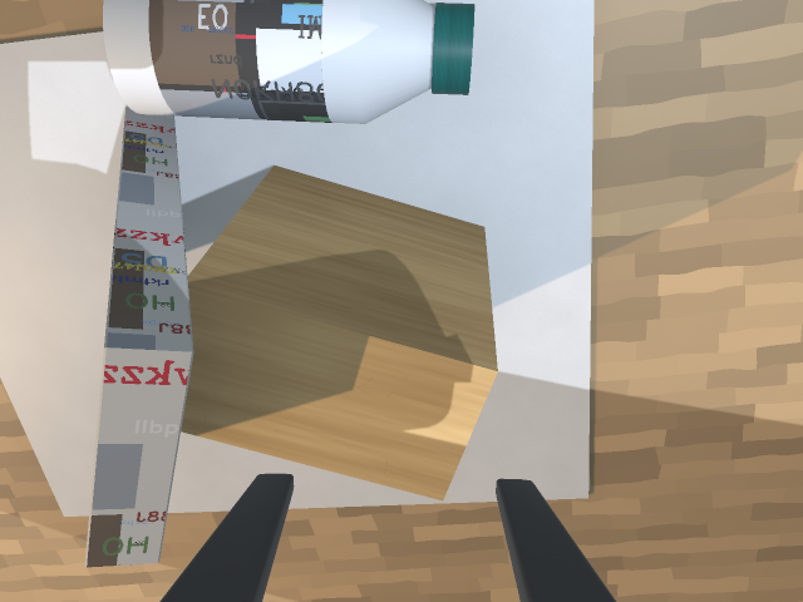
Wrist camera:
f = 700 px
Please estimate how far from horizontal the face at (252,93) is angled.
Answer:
29 degrees
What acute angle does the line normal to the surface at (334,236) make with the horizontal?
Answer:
0 degrees
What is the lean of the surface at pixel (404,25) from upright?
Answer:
49 degrees
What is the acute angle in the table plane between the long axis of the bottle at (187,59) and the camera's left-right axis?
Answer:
1 degree
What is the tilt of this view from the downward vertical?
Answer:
28 degrees
